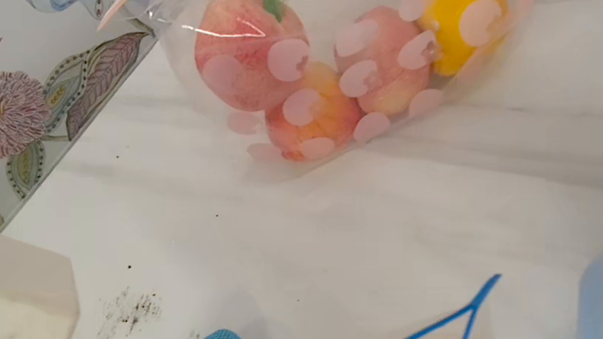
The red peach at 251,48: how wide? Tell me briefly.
The red peach at 251,48: about 61 mm.
